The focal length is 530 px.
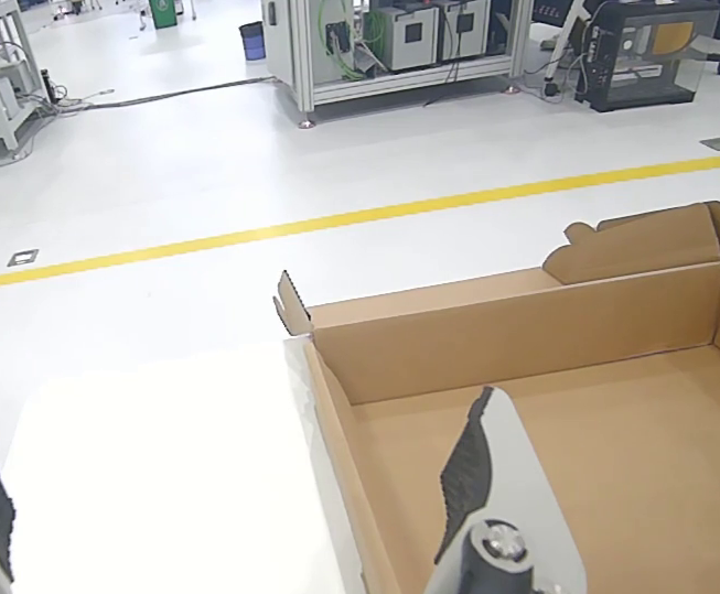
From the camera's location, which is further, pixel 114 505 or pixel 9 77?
pixel 9 77

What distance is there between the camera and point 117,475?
344mm

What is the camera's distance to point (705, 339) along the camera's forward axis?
0.471 m

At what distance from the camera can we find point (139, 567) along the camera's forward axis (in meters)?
0.291

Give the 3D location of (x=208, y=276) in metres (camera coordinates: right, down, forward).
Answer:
(-0.531, -0.084, 1.870)

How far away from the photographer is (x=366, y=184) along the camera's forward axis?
2.407m

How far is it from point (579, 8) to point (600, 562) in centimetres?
327.2

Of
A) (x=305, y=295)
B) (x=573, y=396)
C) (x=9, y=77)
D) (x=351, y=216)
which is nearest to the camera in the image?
(x=573, y=396)

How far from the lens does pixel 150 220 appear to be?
2.240m

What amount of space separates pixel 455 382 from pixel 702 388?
0.167 meters

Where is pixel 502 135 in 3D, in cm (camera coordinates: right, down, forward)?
(62.6, -73.2, 276.2)

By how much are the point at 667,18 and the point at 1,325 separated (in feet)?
10.648

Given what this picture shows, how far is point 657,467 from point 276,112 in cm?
317.1

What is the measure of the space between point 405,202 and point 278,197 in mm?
525

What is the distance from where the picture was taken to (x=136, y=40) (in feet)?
16.503

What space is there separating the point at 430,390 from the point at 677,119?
2.905 metres

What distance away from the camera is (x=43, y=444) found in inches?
14.34

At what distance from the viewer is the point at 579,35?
3186 mm

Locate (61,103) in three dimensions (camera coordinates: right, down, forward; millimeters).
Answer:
(-2211, -1517, 3732)

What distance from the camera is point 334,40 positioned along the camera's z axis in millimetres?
2977

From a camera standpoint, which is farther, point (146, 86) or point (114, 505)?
point (146, 86)

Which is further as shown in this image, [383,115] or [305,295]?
[383,115]

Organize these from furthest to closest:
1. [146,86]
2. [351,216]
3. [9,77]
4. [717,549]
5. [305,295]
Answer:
[146,86] > [9,77] > [351,216] > [305,295] > [717,549]
